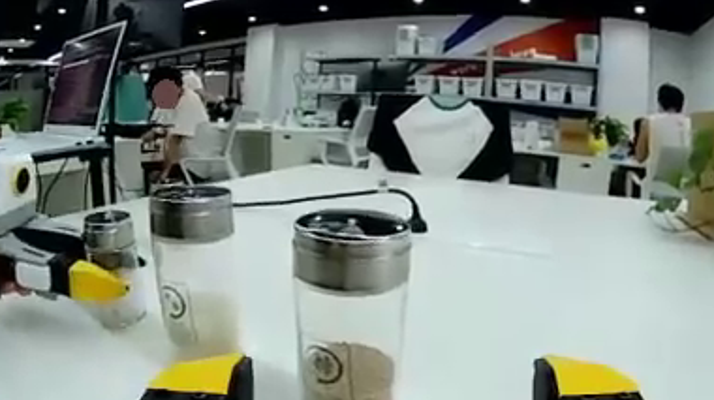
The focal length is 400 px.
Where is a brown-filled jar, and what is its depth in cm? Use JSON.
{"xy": [352, 325], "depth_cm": 16.1}
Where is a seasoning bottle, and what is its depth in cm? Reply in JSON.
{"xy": [111, 263], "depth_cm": 24.6}
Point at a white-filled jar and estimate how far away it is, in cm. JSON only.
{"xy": [196, 265], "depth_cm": 20.3}
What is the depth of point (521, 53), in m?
4.872
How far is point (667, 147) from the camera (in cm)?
205.1
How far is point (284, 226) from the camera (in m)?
0.586
